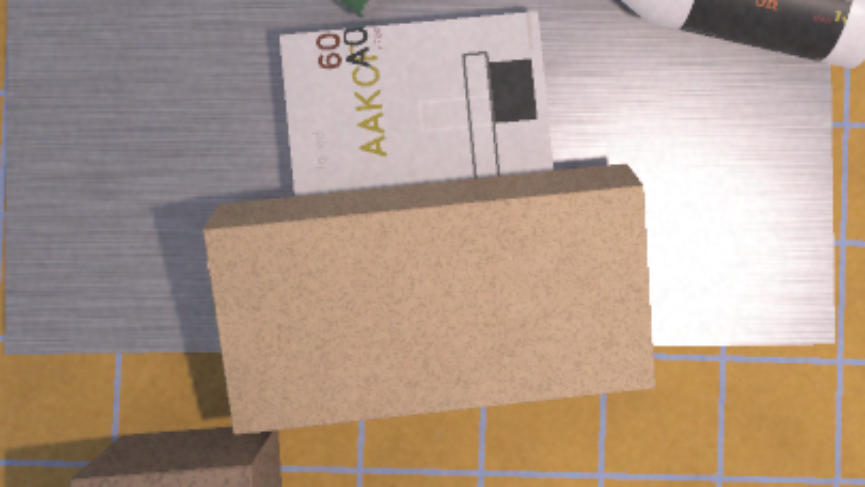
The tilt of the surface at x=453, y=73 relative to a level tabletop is 0 deg.
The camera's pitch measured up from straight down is 4 deg.
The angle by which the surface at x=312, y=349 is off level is 14 deg.
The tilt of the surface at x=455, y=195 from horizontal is 74 deg.
